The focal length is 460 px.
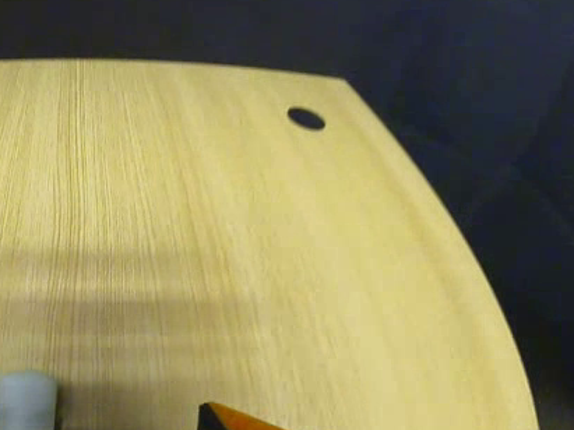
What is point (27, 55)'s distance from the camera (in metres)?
0.499

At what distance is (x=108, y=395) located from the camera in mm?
253

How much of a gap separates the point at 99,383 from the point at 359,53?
63.2cm

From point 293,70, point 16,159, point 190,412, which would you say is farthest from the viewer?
point 293,70

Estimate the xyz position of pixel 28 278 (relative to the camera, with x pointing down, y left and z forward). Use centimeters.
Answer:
(5.5, 18.8, 28.6)

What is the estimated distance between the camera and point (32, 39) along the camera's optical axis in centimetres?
48.0

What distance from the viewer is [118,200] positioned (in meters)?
0.379

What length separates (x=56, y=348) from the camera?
0.259m

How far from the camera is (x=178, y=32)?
0.559 meters

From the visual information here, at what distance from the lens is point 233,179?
0.461m

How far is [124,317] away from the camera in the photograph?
30.0cm

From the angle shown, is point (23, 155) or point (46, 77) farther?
point (46, 77)

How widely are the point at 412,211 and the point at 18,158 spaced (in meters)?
0.451

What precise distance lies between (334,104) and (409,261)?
32.5 cm

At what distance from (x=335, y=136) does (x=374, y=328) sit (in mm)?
314

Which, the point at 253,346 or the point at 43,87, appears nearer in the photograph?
the point at 253,346

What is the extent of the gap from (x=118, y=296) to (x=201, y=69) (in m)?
0.448

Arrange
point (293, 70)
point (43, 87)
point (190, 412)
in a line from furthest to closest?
point (293, 70) → point (43, 87) → point (190, 412)

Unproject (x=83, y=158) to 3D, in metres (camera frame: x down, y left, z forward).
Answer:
(-0.065, 0.197, 0.403)

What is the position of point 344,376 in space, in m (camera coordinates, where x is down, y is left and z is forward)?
(0.139, -0.056, 0.339)

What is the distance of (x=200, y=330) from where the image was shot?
1.045 ft

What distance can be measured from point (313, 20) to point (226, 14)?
12.9 cm

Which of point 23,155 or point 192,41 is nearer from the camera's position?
point 23,155
